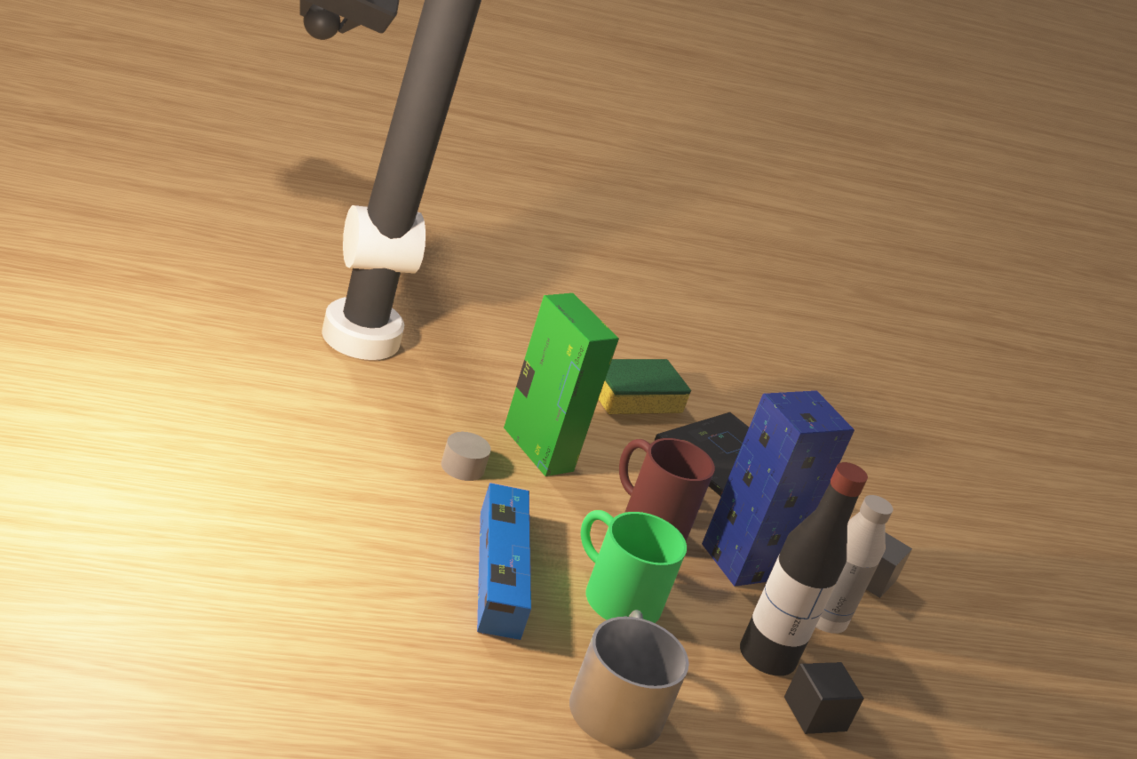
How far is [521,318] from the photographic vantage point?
1.906 metres

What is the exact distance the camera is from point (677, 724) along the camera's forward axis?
135.5 centimetres

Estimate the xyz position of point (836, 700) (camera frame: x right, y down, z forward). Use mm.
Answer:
(249, 299, 1374)

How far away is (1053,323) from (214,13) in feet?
4.833

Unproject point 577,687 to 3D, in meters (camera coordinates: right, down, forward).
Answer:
(0.008, 0.275, 1.322)

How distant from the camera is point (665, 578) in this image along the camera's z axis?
4.677 ft

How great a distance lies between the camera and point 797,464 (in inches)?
58.11

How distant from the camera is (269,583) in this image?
4.478ft

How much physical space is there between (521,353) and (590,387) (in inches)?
10.68

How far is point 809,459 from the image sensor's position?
4.858 feet

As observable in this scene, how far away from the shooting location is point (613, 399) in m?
1.756

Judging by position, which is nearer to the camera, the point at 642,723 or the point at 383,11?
the point at 642,723

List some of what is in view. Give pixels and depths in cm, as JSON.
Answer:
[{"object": "mug", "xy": [664, 486], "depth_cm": 152.1}]

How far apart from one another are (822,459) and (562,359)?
0.295 m

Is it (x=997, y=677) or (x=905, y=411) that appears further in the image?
(x=905, y=411)

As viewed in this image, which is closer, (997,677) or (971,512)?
(997,677)

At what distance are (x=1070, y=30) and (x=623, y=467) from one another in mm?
2998

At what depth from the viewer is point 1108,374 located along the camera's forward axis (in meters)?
2.250
